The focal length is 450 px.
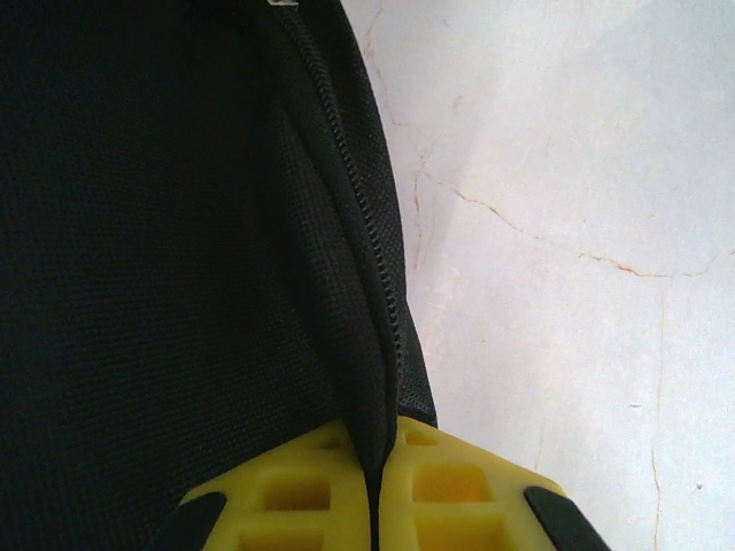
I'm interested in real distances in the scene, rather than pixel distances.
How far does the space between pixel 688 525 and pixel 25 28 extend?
29.2cm

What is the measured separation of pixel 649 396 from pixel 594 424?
0.037 m

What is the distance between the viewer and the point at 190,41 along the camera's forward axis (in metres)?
0.135

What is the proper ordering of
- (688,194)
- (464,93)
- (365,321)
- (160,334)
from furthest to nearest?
(688,194), (464,93), (160,334), (365,321)

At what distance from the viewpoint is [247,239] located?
13.2 centimetres

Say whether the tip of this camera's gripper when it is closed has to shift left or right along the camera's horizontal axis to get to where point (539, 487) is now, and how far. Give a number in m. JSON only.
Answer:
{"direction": "right", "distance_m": 0.023}

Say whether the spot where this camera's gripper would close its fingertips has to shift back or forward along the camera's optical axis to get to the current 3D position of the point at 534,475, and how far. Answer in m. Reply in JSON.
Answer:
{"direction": "back", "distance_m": 0.026}

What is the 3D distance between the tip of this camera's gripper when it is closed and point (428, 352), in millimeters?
65

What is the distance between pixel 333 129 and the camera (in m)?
0.095

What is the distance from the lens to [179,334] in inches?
4.70

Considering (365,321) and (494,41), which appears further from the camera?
(494,41)

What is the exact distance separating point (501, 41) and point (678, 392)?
17.7 cm

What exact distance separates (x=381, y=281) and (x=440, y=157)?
0.100 m

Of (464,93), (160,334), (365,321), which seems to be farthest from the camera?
(464,93)

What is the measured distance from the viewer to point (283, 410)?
0.403 feet

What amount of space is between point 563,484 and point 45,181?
194 mm

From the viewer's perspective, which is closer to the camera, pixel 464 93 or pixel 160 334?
pixel 160 334

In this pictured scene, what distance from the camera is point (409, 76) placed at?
17.3 centimetres

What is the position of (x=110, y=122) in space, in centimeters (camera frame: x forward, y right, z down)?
(12.3, -7.1, -4.2)

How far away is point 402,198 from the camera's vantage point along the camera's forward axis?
6.33 inches

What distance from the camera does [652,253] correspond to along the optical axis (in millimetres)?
214

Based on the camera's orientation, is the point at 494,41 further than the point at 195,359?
Yes

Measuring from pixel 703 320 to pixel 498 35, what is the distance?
170 millimetres

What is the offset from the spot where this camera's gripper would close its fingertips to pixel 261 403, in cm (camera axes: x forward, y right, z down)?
(2.8, -3.0, 0.0)

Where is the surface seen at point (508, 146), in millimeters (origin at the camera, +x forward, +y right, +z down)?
(187, 58, -54)

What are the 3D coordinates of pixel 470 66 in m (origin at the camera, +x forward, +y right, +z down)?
(0.187, 0.042, -0.087)

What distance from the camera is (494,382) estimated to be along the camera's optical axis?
0.164 metres
